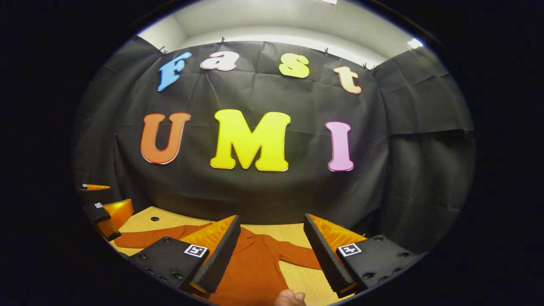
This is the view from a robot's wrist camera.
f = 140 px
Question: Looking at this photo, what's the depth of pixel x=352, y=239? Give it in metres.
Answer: Estimated at 0.075 m.

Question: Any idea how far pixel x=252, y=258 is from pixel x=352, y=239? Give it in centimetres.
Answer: About 28.2 cm.

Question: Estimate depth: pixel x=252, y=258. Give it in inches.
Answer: It's 9.3 in away.

